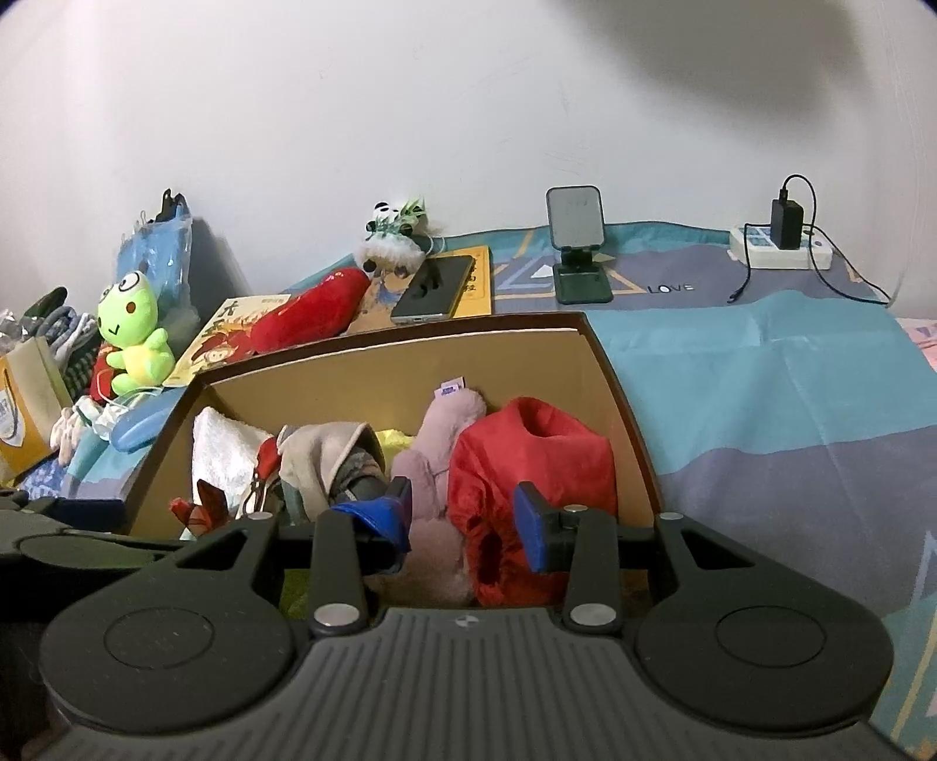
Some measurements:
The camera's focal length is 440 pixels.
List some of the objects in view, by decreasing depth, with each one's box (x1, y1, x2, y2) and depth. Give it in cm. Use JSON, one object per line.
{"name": "panda plush toy", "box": [354, 199, 427, 278], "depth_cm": 56.6}
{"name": "black smartphone", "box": [390, 256, 474, 325], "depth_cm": 53.3}
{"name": "red fabric bag", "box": [251, 268, 371, 354], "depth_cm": 50.9}
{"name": "green phone stand", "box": [546, 186, 613, 305], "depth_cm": 48.8}
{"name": "white power strip", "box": [728, 225, 834, 270], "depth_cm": 47.8}
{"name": "green frog plush toy", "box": [98, 271, 175, 395], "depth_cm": 46.9}
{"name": "black power adapter", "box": [770, 188, 804, 250], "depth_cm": 43.3}
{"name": "brown cardboard box", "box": [127, 313, 661, 538], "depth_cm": 32.4}
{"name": "white towel", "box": [191, 407, 271, 515], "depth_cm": 26.1}
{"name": "gray cloth", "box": [277, 421, 384, 522], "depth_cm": 22.3}
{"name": "red fabric bag", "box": [448, 397, 617, 606], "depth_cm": 21.3}
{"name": "pink plush toy", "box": [368, 389, 486, 608], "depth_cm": 21.2}

